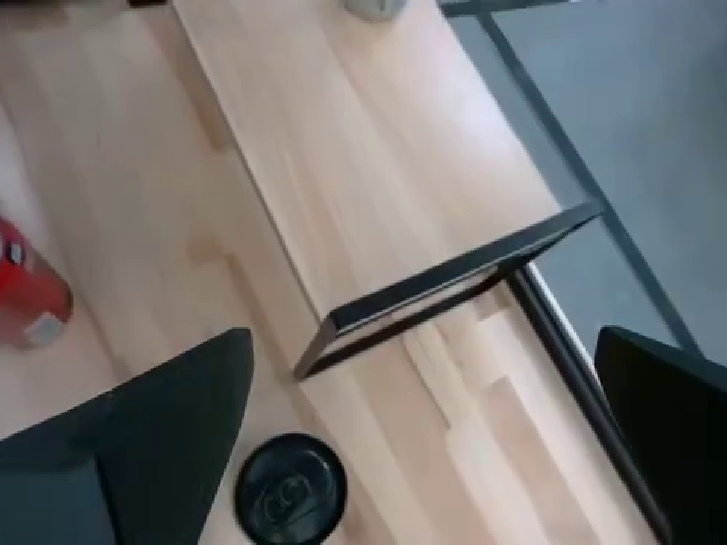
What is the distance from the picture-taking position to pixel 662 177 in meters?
1.812

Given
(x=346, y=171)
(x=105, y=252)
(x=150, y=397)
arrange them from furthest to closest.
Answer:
(x=105, y=252) > (x=346, y=171) > (x=150, y=397)

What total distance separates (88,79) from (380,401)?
38.8cm

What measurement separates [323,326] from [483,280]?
250 mm

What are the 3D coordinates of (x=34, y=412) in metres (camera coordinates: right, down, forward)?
(-0.231, 0.098, 0.356)

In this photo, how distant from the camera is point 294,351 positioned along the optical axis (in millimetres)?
415

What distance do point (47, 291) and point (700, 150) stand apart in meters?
2.295

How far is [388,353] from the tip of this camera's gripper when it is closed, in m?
0.331

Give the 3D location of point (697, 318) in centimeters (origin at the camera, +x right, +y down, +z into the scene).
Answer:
(115.0, 15.9, 162.5)

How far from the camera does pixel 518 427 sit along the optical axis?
1.442 ft

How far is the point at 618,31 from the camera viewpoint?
2052mm

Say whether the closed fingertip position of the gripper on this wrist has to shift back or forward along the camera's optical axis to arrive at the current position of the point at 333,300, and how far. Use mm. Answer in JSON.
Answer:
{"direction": "forward", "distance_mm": 175}

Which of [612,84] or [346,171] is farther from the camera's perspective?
[612,84]

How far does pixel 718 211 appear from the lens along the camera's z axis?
1824mm

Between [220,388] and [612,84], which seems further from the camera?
[612,84]

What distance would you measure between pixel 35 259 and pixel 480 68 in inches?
69.00

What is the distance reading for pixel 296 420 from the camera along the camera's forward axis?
0.397m

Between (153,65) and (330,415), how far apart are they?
363 millimetres

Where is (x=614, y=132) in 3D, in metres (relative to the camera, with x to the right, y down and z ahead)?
(0.964, -0.539, 1.832)

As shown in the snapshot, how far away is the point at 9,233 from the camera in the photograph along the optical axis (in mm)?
284

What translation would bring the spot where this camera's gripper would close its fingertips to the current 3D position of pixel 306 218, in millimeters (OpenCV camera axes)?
(-50, -50, 188)

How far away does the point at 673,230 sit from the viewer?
173.5 cm

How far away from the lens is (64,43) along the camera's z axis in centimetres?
45.9

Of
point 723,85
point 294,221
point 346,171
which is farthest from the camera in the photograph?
point 723,85

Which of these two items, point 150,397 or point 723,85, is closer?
point 150,397

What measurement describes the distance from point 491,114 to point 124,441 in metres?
0.352

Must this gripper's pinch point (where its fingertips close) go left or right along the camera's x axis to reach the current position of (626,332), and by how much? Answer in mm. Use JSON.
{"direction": "right", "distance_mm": 37}
